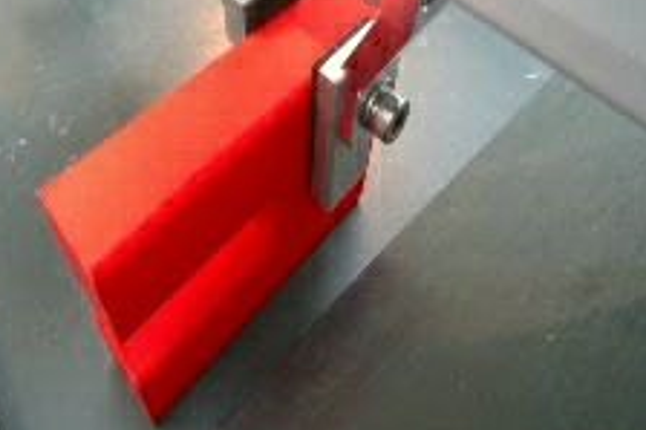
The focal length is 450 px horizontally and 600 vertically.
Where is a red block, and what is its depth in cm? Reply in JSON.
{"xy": [180, 226], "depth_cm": 10.9}
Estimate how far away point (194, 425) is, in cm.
13.7
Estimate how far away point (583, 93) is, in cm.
16.6
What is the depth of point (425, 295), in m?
0.118
